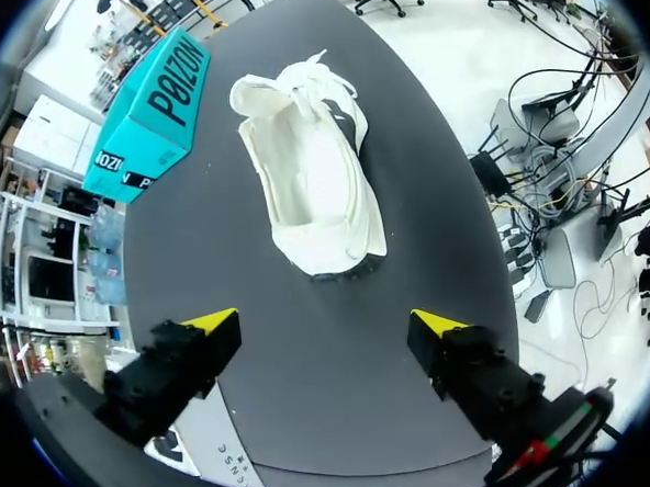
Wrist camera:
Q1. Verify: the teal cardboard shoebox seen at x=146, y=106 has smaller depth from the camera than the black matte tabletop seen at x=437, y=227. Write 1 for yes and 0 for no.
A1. 0

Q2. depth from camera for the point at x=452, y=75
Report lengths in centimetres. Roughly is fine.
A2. 97

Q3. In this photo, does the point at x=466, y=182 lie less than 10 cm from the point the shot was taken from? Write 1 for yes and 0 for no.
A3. 0

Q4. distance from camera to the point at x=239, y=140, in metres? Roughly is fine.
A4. 0.32

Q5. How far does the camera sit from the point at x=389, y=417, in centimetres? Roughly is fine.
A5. 20

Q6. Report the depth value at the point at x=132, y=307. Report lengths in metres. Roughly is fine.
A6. 0.37

